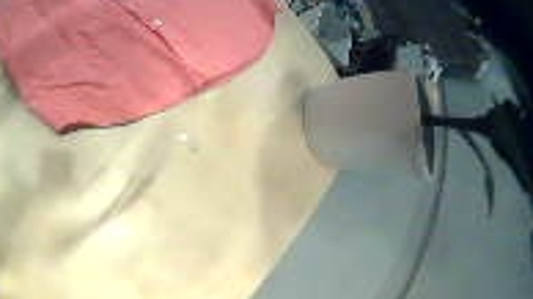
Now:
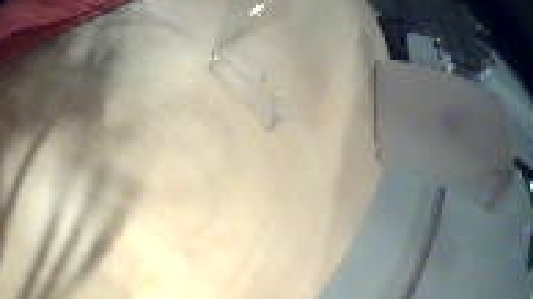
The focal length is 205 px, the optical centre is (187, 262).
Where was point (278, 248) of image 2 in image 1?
[212, 212]
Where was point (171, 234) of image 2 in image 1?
[149, 194]
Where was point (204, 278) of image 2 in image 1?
[166, 218]
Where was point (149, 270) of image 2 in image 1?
[140, 207]
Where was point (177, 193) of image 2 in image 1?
[151, 179]
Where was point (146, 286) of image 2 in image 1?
[138, 215]
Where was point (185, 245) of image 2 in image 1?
[155, 200]
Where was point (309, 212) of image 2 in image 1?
[234, 195]
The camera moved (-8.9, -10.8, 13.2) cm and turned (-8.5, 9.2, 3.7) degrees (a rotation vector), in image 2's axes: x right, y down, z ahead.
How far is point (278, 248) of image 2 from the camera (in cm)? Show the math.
Same point in image 1: (212, 212)
Lens distortion: too large to triangulate
Depth: about 15.6 cm
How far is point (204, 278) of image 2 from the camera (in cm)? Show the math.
Same point in image 1: (166, 218)
Lens distortion: small
Without the rotation = (166, 218) rotated by (8.5, -9.2, -3.7) degrees = (126, 186)
Disparity in y = 186 - 278 = -92 px
Pixels from centre = 186 - 262 = -76 px
Depth = (focal length * move down - pixels from centre * move ahead) / disparity = (205 * (-10.8) - (-76) * 13.2) / (-92) = (-2214 - (-1003.2)) / (-92) = -1210.8 / (-92) = 13.2 cm
